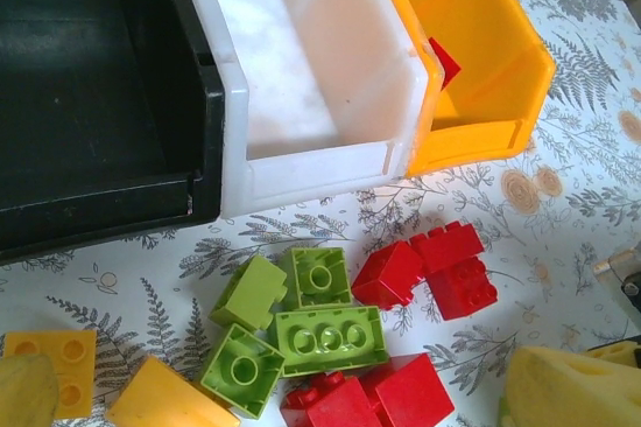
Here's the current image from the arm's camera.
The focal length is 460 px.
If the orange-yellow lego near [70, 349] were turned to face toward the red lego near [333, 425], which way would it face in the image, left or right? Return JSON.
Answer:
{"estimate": "right"}
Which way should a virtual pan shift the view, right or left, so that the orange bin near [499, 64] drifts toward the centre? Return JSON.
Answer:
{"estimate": "right"}
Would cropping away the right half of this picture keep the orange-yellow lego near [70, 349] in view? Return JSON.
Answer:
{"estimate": "yes"}
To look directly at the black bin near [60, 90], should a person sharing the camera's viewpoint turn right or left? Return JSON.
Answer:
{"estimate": "left"}
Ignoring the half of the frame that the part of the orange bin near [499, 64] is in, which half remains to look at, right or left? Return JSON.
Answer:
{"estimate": "left"}
